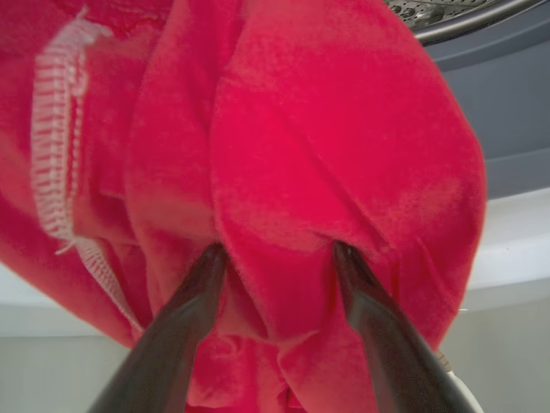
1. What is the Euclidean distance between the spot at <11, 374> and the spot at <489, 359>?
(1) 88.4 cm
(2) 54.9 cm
2
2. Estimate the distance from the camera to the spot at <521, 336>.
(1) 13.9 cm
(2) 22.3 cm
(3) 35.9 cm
3
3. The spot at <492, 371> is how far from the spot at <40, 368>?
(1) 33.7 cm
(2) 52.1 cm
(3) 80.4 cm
2
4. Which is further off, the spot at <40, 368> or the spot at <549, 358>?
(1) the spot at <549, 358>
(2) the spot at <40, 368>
1
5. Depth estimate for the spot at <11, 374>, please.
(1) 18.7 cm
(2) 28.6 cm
2
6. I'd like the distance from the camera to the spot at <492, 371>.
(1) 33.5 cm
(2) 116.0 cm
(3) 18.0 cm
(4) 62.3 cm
1
